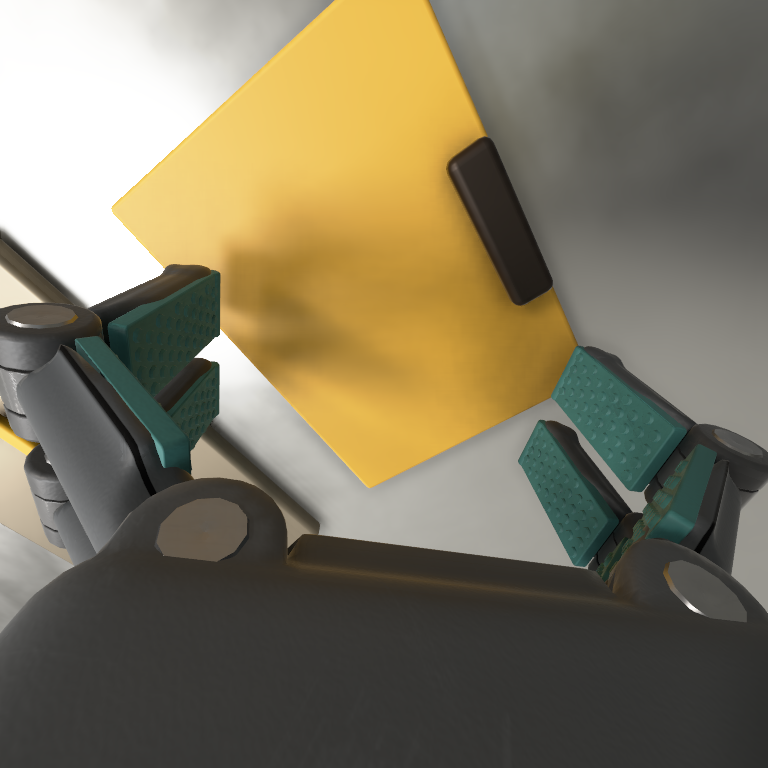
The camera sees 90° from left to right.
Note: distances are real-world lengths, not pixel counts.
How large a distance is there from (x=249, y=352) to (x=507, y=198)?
0.322 ft

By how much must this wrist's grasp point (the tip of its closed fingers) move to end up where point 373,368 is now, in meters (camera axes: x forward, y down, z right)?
(0.013, -0.004, -0.006)

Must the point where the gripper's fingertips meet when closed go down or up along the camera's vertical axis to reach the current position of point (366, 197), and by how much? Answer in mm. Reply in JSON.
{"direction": "up", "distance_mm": 54}

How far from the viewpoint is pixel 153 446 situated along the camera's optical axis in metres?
0.048

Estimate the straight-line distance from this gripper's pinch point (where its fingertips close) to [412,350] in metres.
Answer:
0.016

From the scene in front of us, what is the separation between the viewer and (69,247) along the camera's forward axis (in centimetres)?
14.1

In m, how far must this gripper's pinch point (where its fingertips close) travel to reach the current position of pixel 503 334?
0.044

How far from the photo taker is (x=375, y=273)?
0.409ft

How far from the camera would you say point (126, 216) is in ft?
0.377

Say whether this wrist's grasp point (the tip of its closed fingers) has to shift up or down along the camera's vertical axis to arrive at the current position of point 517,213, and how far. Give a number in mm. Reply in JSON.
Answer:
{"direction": "up", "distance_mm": 48}

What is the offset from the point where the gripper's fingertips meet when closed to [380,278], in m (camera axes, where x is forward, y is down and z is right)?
(-0.004, -0.033, -0.003)

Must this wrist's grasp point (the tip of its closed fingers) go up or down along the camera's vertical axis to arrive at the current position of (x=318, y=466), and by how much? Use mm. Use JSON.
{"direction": "down", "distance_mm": 44}

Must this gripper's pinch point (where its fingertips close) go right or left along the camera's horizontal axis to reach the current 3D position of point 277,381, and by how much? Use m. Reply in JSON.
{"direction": "left", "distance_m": 0.043}

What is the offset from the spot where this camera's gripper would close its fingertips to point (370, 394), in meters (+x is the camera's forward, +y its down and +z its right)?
(0.018, 0.006, -0.008)

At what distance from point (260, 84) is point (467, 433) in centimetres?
13.3

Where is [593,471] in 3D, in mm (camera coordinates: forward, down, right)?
(115, 27, 64)

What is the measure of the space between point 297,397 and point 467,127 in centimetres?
10.4

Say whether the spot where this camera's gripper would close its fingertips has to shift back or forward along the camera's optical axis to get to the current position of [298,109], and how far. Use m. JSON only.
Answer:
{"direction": "back", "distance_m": 0.026}

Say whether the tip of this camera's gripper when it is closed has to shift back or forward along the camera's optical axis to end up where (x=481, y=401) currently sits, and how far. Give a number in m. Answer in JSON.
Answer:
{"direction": "forward", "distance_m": 0.021}

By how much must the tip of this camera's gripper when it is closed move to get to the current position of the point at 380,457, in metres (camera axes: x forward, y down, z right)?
(0.034, 0.033, -0.004)
